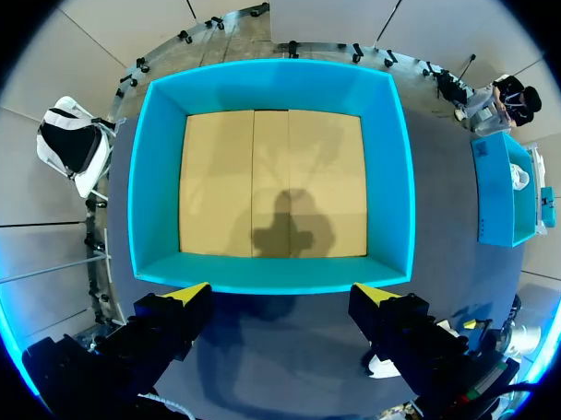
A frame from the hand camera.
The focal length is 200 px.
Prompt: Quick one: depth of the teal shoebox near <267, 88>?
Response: 10.7 inches

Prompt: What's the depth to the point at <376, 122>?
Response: 10.8 inches

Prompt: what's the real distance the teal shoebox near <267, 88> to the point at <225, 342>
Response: 19.6 inches

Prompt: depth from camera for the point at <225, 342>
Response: 13.4 inches

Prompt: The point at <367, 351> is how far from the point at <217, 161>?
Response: 21.0 inches

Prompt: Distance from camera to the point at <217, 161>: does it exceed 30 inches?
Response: No

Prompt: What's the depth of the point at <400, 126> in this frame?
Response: 8.1 inches

